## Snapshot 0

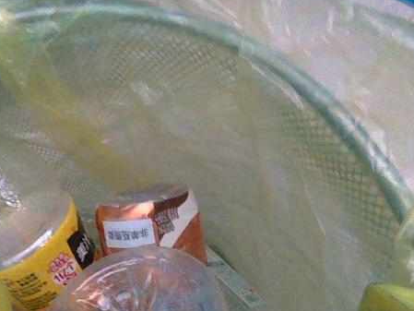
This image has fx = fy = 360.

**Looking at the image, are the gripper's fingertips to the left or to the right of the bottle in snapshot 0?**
right

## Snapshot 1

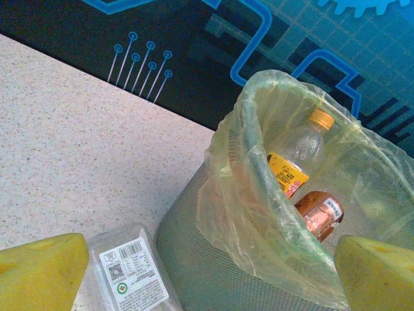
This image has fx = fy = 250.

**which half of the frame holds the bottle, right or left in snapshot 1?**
right

